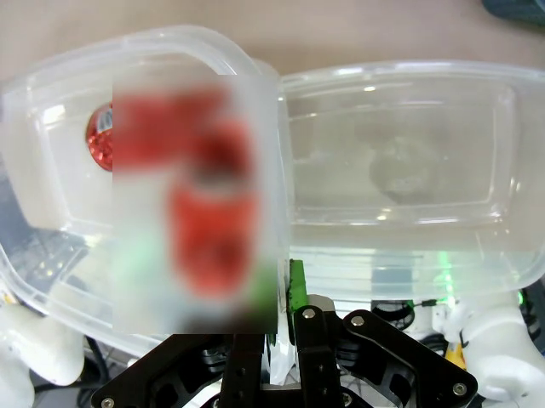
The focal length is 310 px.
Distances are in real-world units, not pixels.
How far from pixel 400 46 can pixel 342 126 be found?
0.105 meters

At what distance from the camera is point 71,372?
439mm

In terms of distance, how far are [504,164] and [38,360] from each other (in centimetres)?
78.9

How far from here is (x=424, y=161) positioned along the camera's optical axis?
0.995 ft

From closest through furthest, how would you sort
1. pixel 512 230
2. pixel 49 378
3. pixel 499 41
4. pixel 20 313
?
pixel 499 41, pixel 512 230, pixel 49 378, pixel 20 313

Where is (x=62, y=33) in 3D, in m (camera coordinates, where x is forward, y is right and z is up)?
(0.335, -0.319, 0.269)

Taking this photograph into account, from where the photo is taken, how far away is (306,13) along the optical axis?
0.863 ft

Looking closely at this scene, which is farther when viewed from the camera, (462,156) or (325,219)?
(325,219)

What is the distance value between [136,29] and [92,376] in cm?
60.5

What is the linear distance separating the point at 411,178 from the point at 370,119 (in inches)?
3.17

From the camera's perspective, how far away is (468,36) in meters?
0.227

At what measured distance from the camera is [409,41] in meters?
0.250

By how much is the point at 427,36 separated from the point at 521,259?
31.1 cm

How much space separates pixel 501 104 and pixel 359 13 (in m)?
0.174

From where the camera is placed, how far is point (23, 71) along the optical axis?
1.254ft

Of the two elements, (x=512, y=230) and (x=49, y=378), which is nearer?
(x=512, y=230)

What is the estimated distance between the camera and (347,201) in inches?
13.85

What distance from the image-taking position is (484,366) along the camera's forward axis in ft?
1.009

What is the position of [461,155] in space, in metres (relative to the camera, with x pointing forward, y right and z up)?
(0.287, 0.204, 0.060)

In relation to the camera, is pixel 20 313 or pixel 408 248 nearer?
pixel 408 248

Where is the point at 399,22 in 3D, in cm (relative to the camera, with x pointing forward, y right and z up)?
(24.3, 12.3, 18.2)

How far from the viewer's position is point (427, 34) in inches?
9.46

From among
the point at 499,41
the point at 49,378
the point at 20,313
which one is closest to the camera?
the point at 499,41
